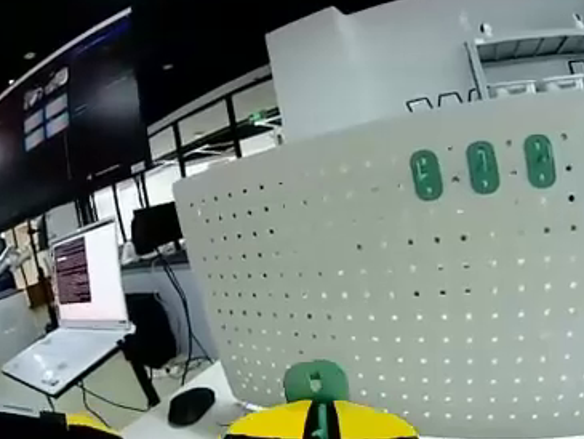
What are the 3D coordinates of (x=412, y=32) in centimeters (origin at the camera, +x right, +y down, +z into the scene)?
(95.6, -157.2, 238.6)

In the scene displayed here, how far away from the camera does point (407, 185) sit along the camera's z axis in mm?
292

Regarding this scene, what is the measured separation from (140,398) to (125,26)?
2.195m

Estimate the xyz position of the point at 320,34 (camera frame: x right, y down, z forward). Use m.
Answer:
(0.226, -1.650, 2.691)

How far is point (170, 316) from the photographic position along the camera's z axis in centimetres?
258.1

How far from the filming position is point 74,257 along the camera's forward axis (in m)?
0.735

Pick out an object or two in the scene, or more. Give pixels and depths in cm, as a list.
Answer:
- laptop (84, 314): 71.2 cm
- small green hook (316, 383): 11.6 cm
- white pegboard (490, 282): 26.4 cm

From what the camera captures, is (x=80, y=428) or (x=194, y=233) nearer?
(x=80, y=428)

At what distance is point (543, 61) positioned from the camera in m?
1.880

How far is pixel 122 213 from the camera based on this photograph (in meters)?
5.024

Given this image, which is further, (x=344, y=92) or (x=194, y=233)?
(x=344, y=92)

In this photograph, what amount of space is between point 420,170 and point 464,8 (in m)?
2.790

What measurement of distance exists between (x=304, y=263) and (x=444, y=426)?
0.257 meters

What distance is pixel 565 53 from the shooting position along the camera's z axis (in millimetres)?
1739

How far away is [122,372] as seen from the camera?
2311mm

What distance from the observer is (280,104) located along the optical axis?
2964mm

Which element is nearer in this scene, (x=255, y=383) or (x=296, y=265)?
(x=296, y=265)

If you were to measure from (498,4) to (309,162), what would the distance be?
2.839 metres
